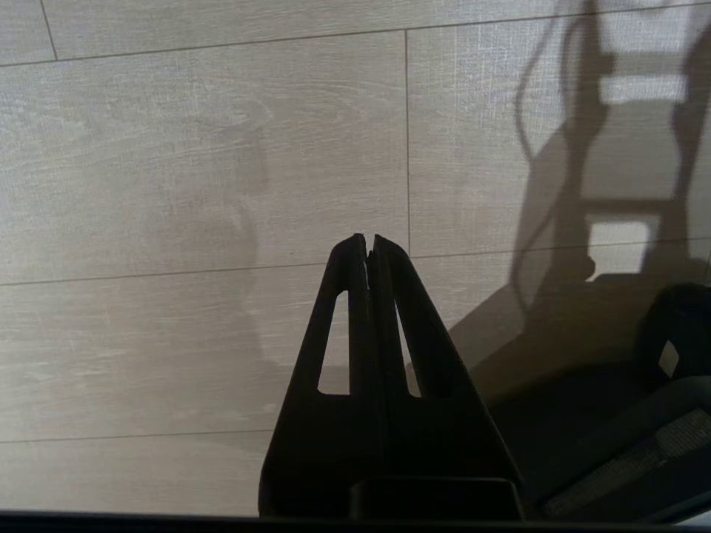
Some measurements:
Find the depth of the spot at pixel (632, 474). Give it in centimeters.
29.6
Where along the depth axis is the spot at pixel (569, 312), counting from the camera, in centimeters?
49.1
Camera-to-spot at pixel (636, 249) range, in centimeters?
46.8
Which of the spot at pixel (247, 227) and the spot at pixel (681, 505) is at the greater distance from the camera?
spot at pixel (247, 227)
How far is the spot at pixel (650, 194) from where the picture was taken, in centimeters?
44.8
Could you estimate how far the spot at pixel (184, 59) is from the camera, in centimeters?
38.7
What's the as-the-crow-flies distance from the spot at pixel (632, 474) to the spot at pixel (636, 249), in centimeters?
24.4
